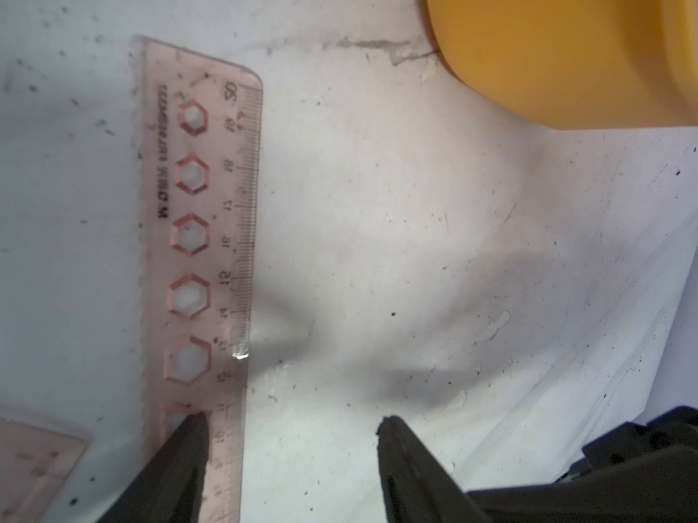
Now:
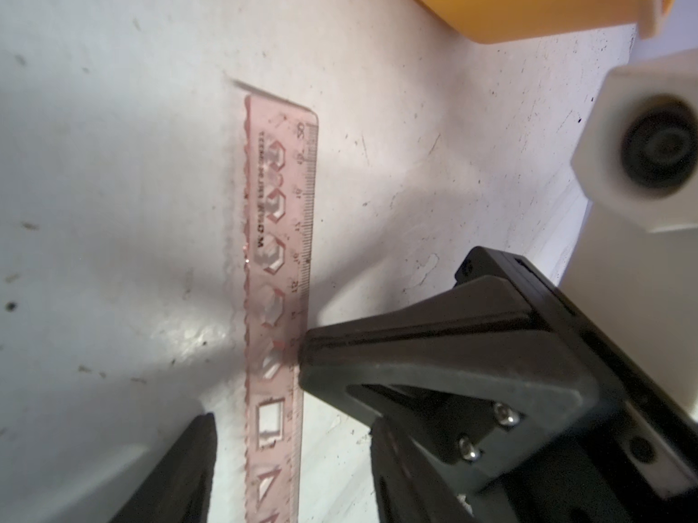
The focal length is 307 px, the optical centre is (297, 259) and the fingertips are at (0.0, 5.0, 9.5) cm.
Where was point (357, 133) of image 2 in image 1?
[441, 211]
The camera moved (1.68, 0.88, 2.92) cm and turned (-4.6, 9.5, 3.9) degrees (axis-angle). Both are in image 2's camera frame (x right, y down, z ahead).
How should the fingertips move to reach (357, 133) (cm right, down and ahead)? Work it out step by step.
In image 1: (441, 211)
Lens distortion: small
Without the rotation = (441, 211) rotated by (4.6, -9.5, -3.9) degrees = (381, 181)
Parallax in y = 181 − 133 = 48 px
Pixels from centre = 181 − 259 = -78 px
Depth = (focal length × move down − pixels from centre × move ahead) ÷ parallax = (307 × 0.88 − (-78) × 2.92) ÷ 48 = (270.16 − (-227.76)) ÷ 48 = 497.92 ÷ 48 = 10.4 cm
Right of the camera ≈ 2.1 cm
Down from the camera ≈ -4.0 cm
Offset = (right, down, depth) − fingertips = (2.1, -4.0, 10.4) − (0.0, 5.0, 9.5) = (2.1, -9.0, 0.9) cm
Would the fingertips close on that exact spot? no
